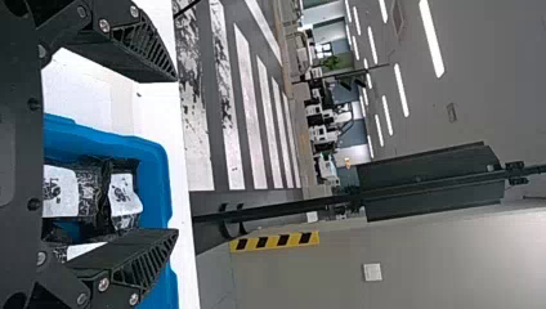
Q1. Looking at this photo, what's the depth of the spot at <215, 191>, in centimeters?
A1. 237.8 centimeters

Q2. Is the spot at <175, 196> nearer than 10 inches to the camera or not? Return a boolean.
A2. false

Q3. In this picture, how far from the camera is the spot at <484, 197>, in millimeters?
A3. 1456 millimeters

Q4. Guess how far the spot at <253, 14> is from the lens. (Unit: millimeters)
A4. 4813 millimeters

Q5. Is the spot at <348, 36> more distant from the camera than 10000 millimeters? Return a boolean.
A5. false

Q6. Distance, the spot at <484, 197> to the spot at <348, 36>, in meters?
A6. 6.207 meters

